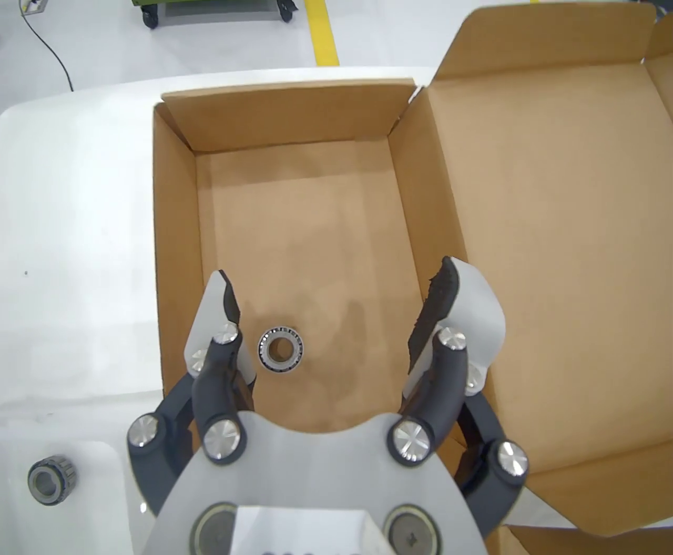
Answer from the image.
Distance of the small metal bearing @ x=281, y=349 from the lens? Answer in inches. 8.5 in
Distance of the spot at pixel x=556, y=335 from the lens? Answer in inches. 6.4 in
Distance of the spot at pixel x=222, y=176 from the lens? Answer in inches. 9.4 in
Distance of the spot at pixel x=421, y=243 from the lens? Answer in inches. 8.9 in
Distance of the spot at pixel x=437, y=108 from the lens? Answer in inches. 7.7 in
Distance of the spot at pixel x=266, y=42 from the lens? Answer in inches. 38.7 in
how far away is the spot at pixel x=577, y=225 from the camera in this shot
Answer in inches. 6.7 in
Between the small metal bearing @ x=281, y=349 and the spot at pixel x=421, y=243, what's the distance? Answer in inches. 6.1 in
